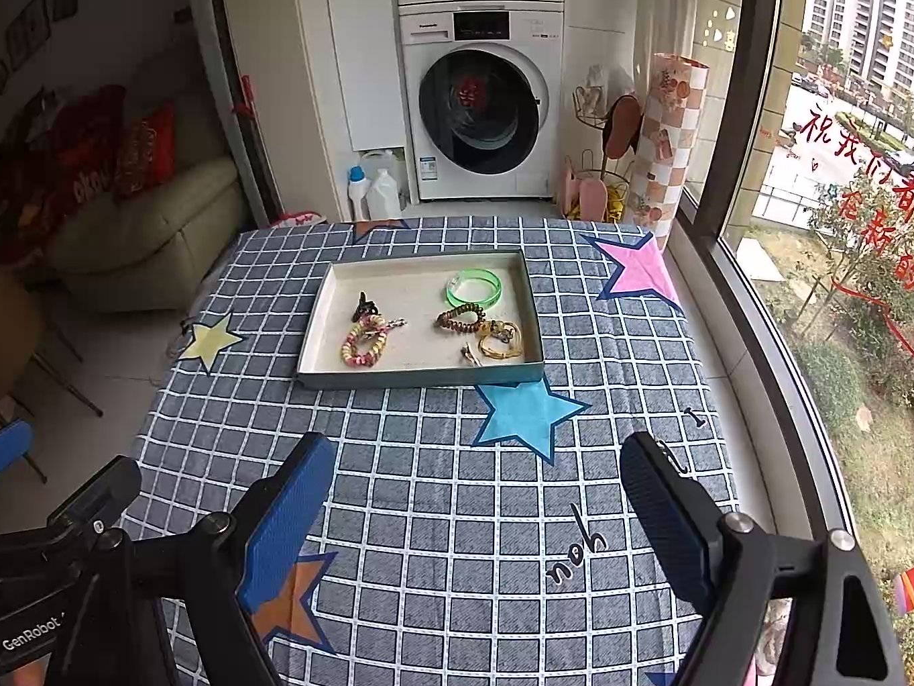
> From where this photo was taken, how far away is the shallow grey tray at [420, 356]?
The depth is 50.6 cm.
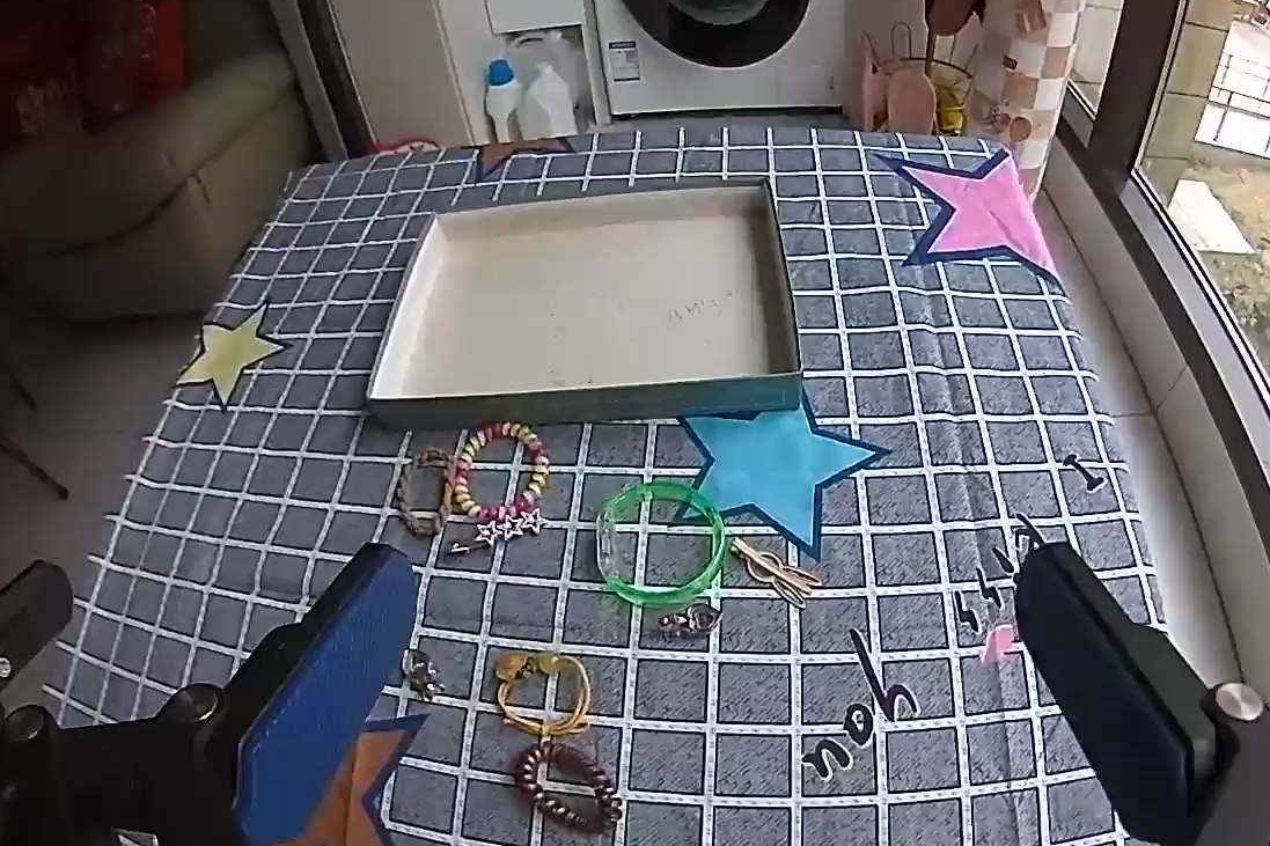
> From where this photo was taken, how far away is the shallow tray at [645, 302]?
The depth is 52.8 cm.
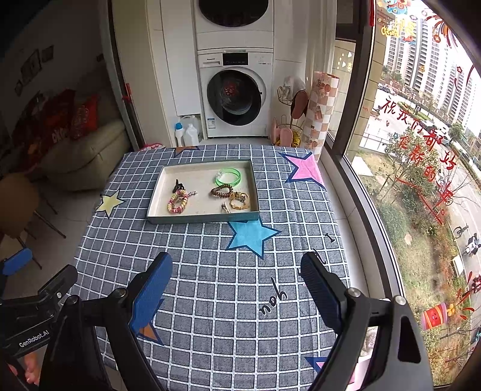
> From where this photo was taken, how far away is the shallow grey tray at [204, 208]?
The depth is 49.2 cm.
